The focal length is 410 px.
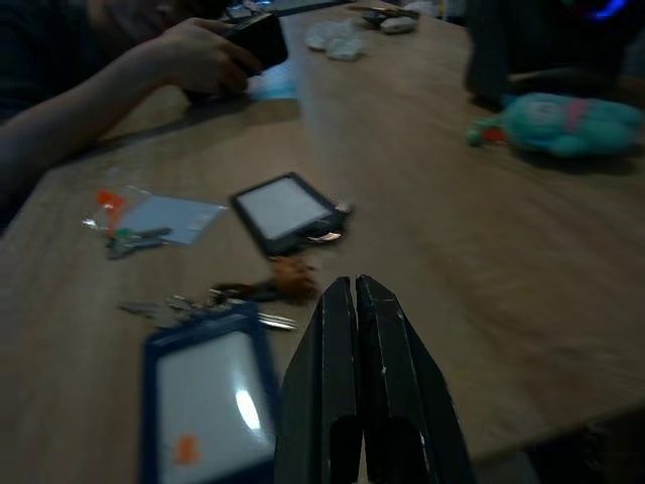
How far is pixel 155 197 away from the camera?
0.374 metres

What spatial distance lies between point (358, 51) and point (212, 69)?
281mm

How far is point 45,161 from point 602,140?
55.6 centimetres

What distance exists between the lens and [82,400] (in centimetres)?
21.1

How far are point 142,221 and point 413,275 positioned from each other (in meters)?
0.232

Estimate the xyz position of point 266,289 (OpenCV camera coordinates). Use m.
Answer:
(-0.034, 0.028, 0.245)

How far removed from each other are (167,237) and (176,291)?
6.8 centimetres

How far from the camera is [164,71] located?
478mm

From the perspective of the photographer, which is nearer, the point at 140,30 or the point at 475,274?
the point at 475,274

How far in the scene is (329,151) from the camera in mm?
399

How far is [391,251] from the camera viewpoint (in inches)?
10.62

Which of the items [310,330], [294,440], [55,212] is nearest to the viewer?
[294,440]

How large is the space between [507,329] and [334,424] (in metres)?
0.172

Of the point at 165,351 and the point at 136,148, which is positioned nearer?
the point at 165,351

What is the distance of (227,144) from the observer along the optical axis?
0.450 m

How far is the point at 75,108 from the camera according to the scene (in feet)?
1.517

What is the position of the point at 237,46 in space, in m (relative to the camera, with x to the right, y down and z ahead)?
(-0.107, -0.247, 0.502)

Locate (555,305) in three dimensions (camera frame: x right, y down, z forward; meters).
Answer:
(0.125, 0.033, 0.216)

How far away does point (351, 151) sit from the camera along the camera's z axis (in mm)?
395

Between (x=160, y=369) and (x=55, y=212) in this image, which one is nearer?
(x=160, y=369)

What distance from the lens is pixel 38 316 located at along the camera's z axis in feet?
0.885

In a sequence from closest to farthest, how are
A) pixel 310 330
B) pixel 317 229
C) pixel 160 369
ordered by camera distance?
pixel 310 330, pixel 160 369, pixel 317 229

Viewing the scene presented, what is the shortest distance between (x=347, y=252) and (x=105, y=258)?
0.617 feet
